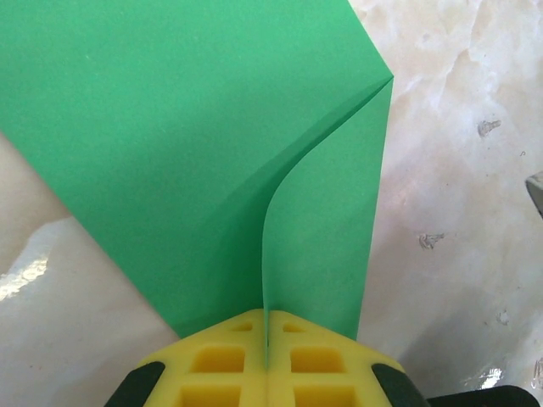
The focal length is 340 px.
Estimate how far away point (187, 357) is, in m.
0.067
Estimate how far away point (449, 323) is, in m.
0.125
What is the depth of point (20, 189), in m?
0.071
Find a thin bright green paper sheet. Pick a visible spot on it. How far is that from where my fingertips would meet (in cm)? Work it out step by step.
Where the fingertips would meet: at (268, 328), depth ≈ 9.4 cm
Thin bright green paper sheet: at (206, 133), depth ≈ 8.6 cm
Ahead = object depth - fingertip depth = 8.6 - 9.4 = -0.8 cm
Right of the fingertips ≈ -1.6 cm
Down from the fingertips ≈ -5.3 cm
Distance = √(ahead² + right² + down²) = √((-0.8)² + (-1.6)² + (-5.3)²) = 5.6 cm
